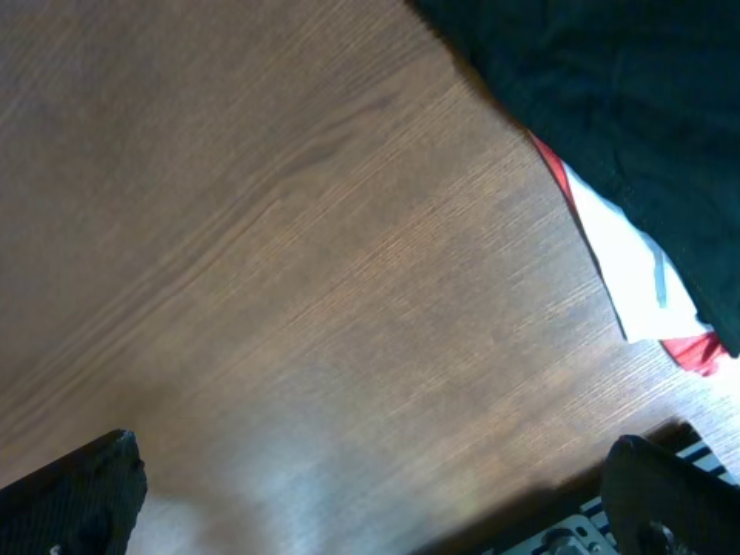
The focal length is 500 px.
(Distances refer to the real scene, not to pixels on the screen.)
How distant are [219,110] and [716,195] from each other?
0.323 meters

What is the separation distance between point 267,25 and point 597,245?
26.4 centimetres

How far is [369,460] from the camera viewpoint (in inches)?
16.37

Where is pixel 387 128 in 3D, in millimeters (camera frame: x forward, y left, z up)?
(336, -12, 100)

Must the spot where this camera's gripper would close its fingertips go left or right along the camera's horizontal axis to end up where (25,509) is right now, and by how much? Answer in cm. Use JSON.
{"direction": "left", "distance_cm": 4.5}

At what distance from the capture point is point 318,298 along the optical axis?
1.242 feet

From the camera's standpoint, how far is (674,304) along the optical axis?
1.100 ft

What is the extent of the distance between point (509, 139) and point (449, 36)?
2.97 inches

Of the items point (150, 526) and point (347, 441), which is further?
point (150, 526)

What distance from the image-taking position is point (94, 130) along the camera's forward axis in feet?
1.190

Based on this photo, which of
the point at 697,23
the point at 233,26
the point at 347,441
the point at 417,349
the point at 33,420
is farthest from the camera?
the point at 33,420

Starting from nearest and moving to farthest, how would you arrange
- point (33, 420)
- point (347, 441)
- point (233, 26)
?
point (233, 26)
point (347, 441)
point (33, 420)

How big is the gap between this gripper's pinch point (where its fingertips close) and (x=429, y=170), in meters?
0.271

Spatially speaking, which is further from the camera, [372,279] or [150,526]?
[150,526]

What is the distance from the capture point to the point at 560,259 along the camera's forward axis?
347 millimetres

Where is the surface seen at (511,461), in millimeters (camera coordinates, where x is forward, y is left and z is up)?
(399, -113, -148)

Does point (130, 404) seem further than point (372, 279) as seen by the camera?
Yes

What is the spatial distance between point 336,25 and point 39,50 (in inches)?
8.43

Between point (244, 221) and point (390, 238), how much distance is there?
0.108 m

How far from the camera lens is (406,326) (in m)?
0.376

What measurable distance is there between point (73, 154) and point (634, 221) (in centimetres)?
39.5

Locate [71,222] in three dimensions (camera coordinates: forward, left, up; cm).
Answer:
(38.7, 23.1, 4.2)

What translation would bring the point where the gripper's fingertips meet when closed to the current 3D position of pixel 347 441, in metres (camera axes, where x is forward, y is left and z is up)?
(0.318, 0.019, -0.101)

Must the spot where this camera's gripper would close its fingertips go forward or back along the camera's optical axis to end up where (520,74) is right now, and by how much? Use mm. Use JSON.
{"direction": "forward", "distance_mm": 199}

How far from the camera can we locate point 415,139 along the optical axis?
1.101 feet

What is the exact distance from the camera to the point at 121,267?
39.2 centimetres

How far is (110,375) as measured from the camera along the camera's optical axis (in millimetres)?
424
